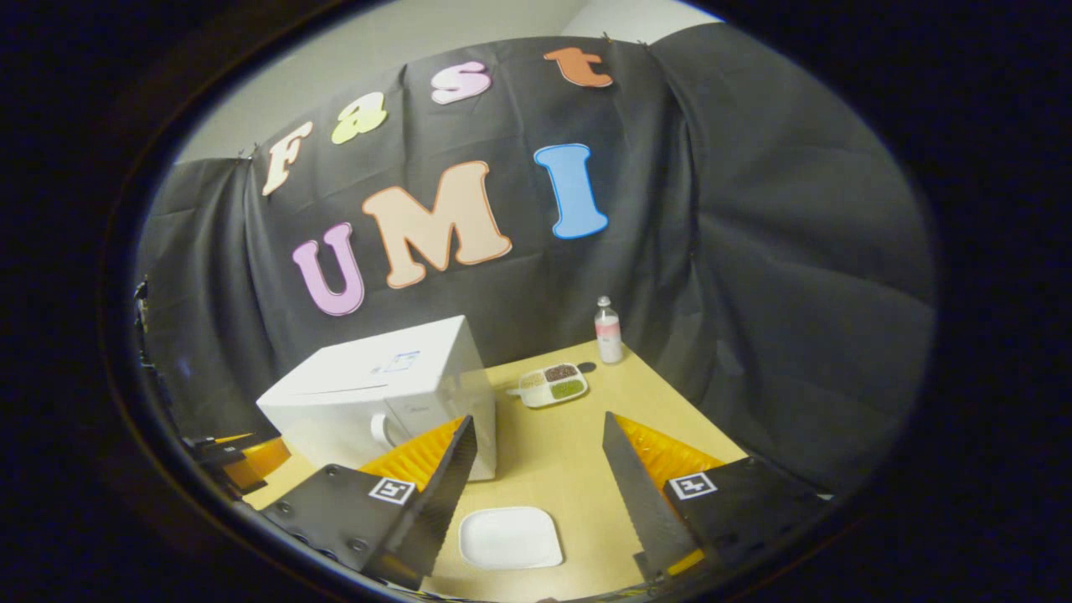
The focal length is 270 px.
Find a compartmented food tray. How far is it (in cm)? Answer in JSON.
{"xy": [554, 383], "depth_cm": 61.1}
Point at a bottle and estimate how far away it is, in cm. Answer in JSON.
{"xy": [608, 329], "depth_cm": 61.4}
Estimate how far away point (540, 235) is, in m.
0.686
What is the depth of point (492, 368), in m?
0.781
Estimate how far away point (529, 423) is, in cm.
50.9
